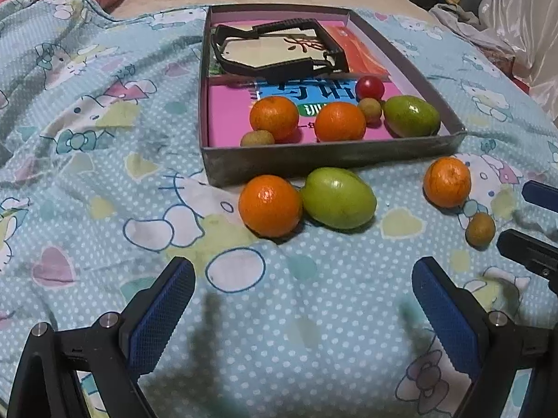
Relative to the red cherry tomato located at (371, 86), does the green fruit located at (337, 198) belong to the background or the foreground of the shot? The foreground
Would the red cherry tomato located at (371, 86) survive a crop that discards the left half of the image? Yes
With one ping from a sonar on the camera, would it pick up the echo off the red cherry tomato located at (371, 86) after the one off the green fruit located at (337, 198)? Yes
